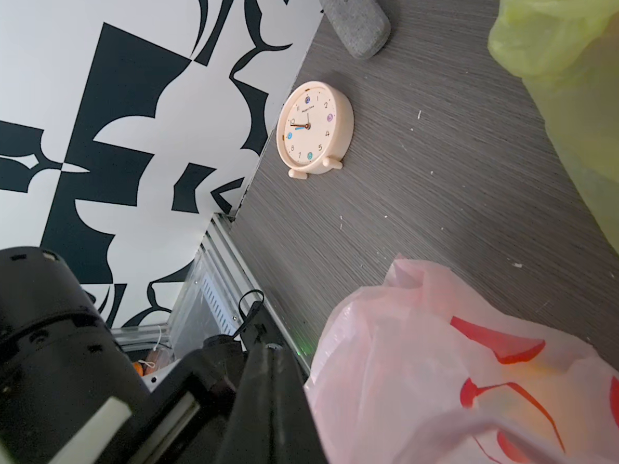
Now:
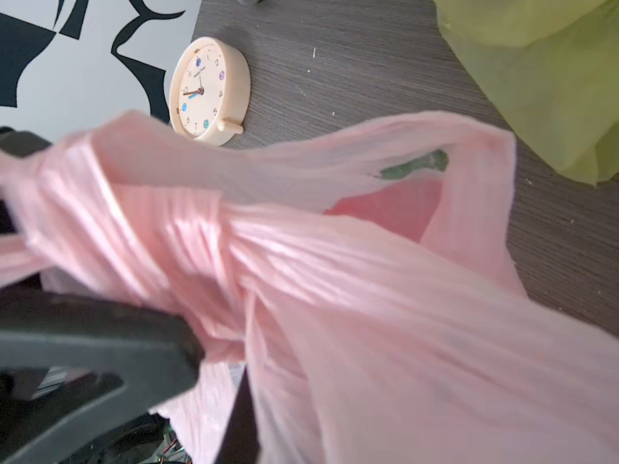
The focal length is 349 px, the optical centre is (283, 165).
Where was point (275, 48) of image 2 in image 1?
[381, 102]
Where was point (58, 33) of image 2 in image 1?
[193, 61]
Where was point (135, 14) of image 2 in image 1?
[252, 46]
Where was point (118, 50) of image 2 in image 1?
[234, 76]
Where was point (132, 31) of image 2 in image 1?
[247, 60]
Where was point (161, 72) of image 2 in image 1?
[265, 95]
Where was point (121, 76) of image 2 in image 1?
[234, 97]
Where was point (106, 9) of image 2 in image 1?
[231, 42]
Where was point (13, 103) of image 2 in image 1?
[153, 115]
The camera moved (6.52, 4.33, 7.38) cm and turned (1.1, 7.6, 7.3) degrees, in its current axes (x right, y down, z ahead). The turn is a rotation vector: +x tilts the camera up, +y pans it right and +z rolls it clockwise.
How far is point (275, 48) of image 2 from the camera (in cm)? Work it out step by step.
In image 1: (381, 102)
Lens distortion: small, but non-square pixels can throw off triangulation
Estimated depth ≈ 39.7 cm
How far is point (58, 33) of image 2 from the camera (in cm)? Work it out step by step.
In image 1: (193, 61)
Lens distortion: small, but non-square pixels can throw off triangulation
Estimated depth ≈ 47.2 cm
